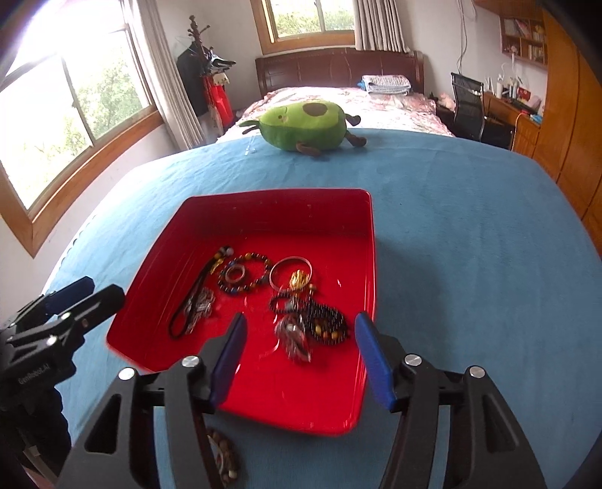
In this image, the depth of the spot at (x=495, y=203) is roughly 0.284m.
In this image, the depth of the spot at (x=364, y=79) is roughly 1.681m.
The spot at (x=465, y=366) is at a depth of 0.163m.
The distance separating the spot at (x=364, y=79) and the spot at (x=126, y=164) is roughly 2.177m.
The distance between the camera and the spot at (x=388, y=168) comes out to 0.372m.
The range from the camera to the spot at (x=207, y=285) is 0.275m.
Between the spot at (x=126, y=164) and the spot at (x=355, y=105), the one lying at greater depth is the spot at (x=355, y=105).
